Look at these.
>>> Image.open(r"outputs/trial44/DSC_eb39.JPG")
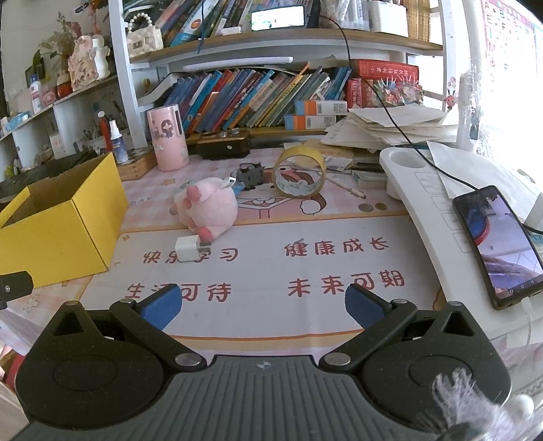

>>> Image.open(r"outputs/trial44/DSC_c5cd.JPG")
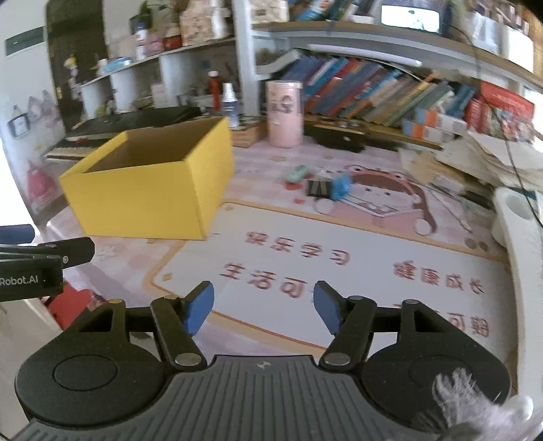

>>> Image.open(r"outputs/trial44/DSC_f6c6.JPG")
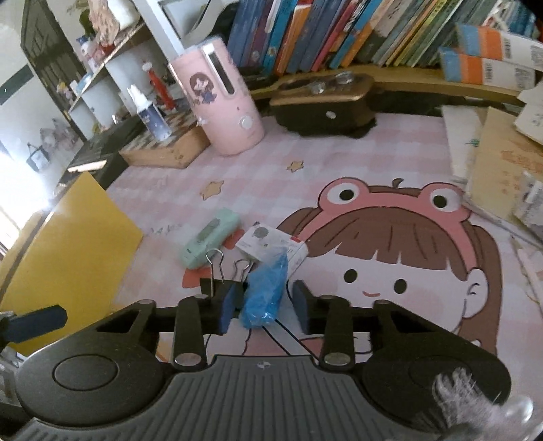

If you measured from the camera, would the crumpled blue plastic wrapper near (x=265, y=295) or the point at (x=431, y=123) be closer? The crumpled blue plastic wrapper near (x=265, y=295).
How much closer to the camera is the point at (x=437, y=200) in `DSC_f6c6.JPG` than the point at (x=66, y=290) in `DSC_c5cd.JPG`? 25.4 inches.
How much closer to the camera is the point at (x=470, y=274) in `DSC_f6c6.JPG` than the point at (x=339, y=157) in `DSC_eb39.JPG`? 16.7 inches.
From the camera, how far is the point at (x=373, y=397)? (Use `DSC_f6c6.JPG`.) 1.6 inches.
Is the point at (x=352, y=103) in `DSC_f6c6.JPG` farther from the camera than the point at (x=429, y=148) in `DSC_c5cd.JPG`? No.
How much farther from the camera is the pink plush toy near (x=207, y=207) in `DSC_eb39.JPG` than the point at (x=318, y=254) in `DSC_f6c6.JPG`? 5.3 inches.
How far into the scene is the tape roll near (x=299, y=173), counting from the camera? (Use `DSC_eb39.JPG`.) 20.3 inches.
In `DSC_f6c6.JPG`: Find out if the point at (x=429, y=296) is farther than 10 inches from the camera No.
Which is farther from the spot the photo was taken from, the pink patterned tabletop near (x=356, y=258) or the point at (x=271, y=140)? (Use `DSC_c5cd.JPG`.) The point at (x=271, y=140).
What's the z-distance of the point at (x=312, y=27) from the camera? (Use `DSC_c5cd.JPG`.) 19.9 inches.
